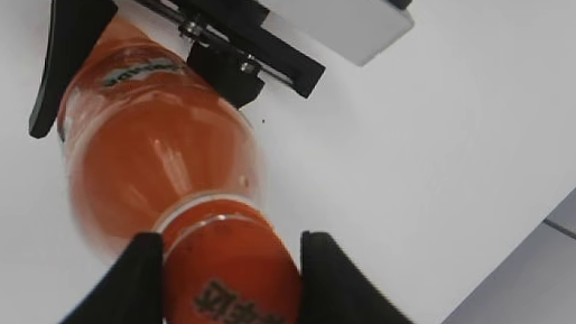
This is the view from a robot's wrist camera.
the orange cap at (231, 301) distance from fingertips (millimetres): 14
